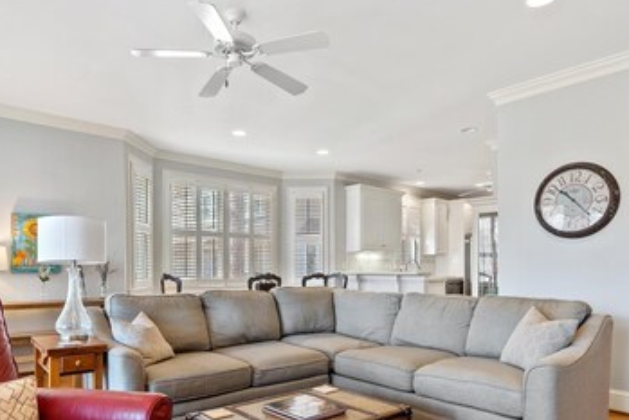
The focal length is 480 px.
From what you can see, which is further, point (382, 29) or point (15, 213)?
point (15, 213)

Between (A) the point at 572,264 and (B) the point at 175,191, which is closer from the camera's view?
(A) the point at 572,264

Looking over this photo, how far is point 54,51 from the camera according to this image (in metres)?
3.39

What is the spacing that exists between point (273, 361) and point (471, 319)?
143 centimetres

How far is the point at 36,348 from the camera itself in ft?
8.69

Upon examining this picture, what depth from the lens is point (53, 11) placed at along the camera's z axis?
9.49 ft

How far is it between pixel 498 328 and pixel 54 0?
331 centimetres

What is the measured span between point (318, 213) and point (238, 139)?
226 cm

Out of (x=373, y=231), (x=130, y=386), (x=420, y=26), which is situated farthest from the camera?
(x=373, y=231)

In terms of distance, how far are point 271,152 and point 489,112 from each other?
2.72 m

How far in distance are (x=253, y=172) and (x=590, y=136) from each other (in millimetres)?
4530

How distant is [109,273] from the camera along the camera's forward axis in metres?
4.91

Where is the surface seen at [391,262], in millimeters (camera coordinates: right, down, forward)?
(1323, 945, 8263)

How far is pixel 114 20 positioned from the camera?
3.00 meters

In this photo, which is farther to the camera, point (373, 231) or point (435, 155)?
point (373, 231)

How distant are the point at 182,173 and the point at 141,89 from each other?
2.41 m

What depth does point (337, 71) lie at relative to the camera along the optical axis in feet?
12.4

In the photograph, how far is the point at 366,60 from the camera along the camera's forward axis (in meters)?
3.61

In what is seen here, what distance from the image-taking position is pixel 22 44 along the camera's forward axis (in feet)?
10.8

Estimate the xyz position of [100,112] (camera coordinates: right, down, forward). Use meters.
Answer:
(-2.05, -0.90, 4.66)

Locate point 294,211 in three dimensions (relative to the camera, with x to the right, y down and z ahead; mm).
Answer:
(-325, 70, 7543)

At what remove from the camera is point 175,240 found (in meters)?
6.24

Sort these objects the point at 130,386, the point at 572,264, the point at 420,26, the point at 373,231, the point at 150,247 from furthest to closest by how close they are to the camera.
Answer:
the point at 373,231, the point at 150,247, the point at 572,264, the point at 420,26, the point at 130,386
